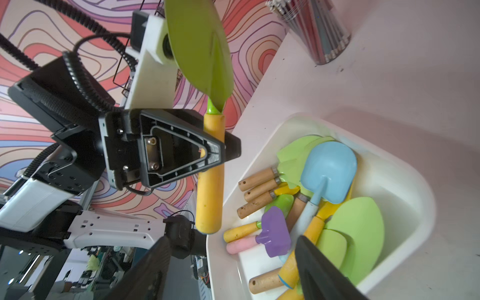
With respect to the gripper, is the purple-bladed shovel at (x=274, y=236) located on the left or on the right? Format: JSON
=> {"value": "right"}
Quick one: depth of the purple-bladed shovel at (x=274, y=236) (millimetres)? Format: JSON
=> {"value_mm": 287}
